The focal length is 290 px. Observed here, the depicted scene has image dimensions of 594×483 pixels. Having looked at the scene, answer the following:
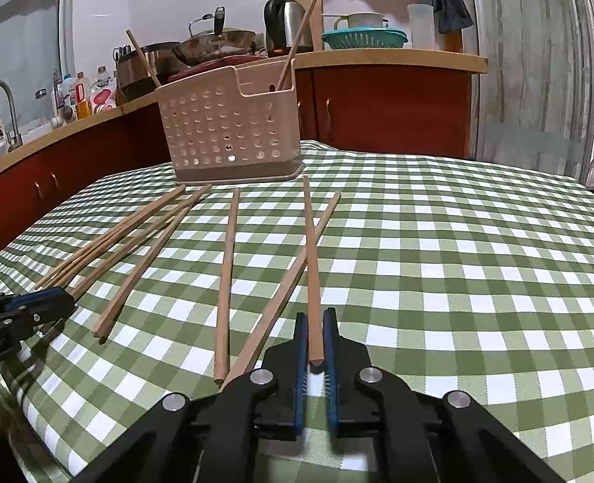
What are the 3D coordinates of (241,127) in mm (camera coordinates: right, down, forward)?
(-66, -132, 308)

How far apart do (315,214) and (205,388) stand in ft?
0.567

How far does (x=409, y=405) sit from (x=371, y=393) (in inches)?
0.46

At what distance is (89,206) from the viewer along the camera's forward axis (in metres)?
0.394

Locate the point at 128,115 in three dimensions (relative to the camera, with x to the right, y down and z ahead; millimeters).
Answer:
(-629, -466, 837)

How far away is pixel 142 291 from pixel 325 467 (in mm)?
164

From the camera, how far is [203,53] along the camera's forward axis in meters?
0.820

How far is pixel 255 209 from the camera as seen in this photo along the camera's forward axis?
0.273 m

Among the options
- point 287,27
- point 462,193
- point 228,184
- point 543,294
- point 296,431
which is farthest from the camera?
point 287,27

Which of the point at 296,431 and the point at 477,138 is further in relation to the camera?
the point at 477,138

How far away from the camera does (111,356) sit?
131mm

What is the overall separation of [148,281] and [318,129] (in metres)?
0.598

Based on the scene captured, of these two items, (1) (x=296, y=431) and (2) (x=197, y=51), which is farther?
(2) (x=197, y=51)

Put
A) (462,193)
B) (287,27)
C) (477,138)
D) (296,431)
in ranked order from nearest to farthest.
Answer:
(296,431)
(462,193)
(287,27)
(477,138)

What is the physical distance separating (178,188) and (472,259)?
35.0 cm

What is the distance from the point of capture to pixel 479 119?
1086mm

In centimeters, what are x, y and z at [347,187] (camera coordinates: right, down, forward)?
(5.3, -5.7, 29.3)

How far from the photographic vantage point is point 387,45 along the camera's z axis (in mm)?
728

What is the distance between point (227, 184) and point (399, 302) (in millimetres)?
271

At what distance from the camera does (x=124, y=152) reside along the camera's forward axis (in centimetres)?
88.3

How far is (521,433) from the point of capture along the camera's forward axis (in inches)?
2.62

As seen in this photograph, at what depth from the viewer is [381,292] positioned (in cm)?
15.6

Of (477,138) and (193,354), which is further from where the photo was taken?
(477,138)
